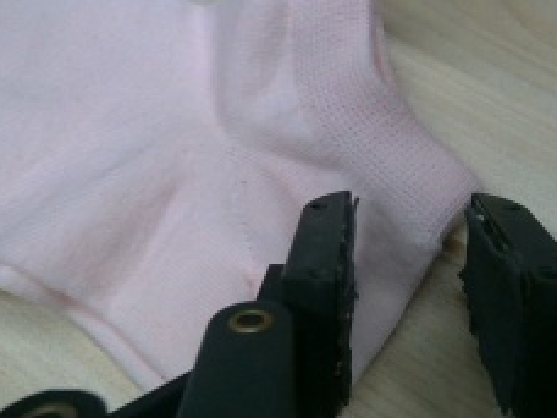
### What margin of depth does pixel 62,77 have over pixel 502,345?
About 70 mm

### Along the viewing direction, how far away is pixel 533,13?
About 127 mm

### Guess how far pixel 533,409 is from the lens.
About 69 mm

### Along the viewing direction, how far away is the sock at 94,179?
About 127 mm

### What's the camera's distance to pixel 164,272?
About 119 mm

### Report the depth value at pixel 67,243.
About 120 mm

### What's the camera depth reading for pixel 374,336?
About 107 mm

